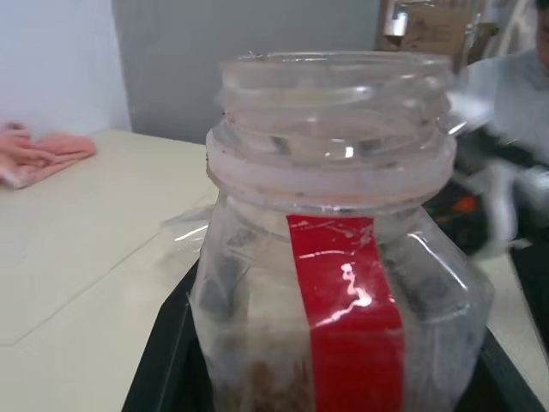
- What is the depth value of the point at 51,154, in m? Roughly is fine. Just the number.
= 0.53
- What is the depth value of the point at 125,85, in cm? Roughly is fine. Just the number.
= 77
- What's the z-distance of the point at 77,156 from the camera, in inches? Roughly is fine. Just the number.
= 23
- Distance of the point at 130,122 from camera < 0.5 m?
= no
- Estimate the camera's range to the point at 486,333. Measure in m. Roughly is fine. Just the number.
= 0.07
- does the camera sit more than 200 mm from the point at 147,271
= yes
